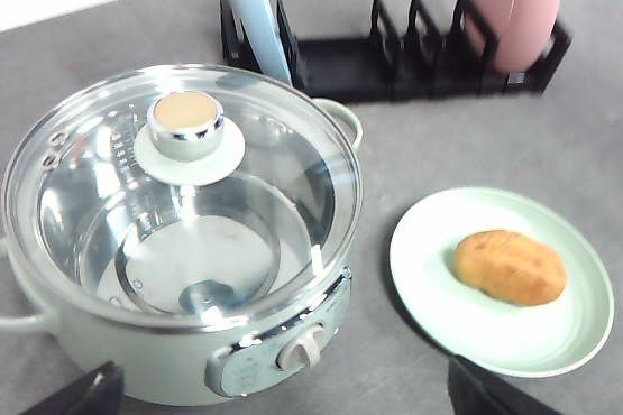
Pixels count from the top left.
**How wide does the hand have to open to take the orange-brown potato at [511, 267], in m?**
Probably around 0.062 m.

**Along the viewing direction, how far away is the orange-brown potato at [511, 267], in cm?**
That's 43.9 cm.

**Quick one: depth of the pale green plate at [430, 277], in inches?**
About 19.2 in from the camera.

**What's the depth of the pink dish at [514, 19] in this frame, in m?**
It's roughly 0.563 m from the lens.

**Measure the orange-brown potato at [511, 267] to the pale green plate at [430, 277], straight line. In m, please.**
Around 0.075 m, point to point.

